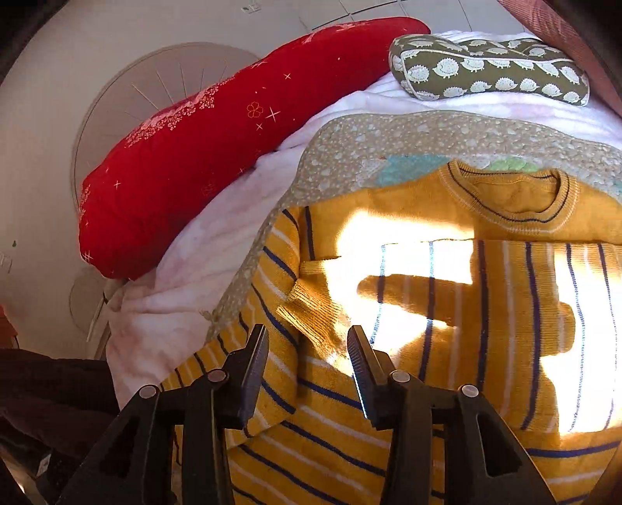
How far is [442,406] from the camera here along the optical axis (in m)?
0.061

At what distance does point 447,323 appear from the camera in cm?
14.0

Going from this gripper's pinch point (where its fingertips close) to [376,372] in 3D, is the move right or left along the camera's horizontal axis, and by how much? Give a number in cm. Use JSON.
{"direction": "right", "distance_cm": 2.5}

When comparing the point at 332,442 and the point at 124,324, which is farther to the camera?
the point at 124,324

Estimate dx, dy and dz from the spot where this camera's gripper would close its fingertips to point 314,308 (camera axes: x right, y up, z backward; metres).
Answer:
(0.005, 0.005, -0.057)

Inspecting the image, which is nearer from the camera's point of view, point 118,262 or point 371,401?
point 371,401

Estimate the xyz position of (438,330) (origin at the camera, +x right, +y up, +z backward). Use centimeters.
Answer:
(9.0, -4.3, -14.2)

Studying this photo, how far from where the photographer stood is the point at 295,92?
1.224ft

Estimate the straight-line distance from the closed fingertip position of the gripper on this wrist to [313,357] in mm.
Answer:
61

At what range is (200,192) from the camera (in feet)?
1.461

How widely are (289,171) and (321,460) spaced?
1.278ft

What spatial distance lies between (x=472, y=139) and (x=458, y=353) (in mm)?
236

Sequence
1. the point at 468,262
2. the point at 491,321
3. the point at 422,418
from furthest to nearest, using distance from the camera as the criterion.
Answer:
the point at 468,262 > the point at 491,321 > the point at 422,418

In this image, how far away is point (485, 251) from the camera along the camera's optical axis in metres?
0.142

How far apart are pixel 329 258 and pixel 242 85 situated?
15.17 inches

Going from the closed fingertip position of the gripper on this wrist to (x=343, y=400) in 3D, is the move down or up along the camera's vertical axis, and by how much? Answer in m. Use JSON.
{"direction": "down", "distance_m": 0.059}

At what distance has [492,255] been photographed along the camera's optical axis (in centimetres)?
13.7

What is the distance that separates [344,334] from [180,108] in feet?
1.714

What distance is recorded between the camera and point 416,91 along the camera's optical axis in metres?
0.285

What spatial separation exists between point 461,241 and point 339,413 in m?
0.161

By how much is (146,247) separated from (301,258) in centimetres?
41.9

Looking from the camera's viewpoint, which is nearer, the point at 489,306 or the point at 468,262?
the point at 489,306

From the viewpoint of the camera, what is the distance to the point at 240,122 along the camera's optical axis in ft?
1.226

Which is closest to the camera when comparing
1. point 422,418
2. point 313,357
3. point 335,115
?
point 422,418

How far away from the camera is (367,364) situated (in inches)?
3.41

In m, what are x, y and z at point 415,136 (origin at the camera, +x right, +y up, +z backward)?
(0.137, 0.167, -0.247)

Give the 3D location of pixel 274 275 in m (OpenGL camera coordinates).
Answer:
(-0.029, -0.007, -0.211)
